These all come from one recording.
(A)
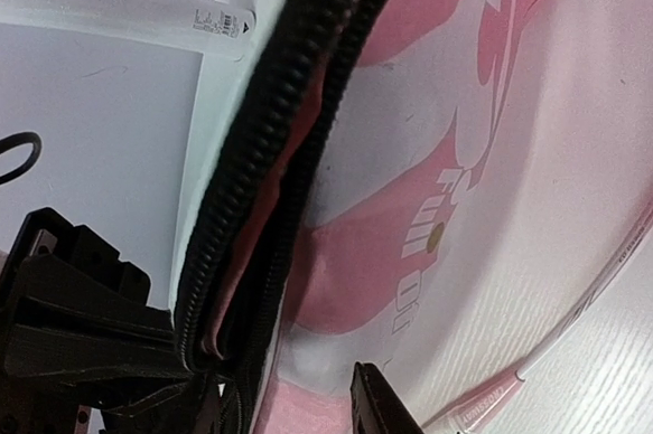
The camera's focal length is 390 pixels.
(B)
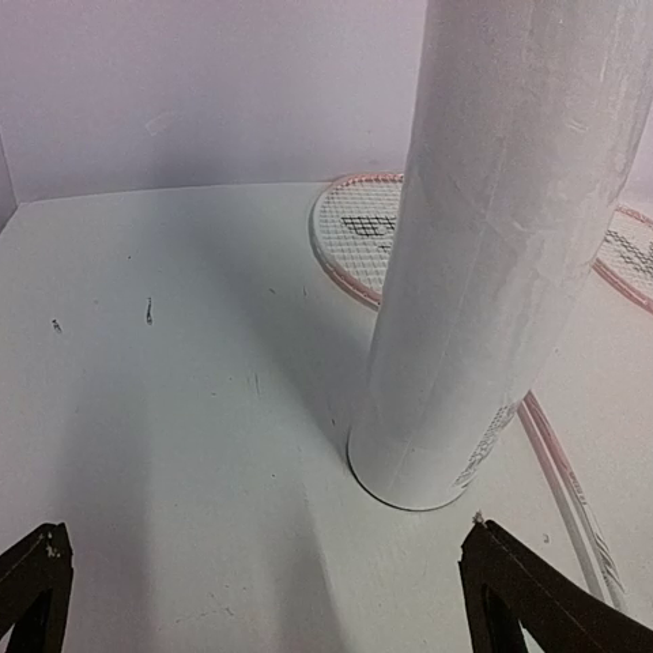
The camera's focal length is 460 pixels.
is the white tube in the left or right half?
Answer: right
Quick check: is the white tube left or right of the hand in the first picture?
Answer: left
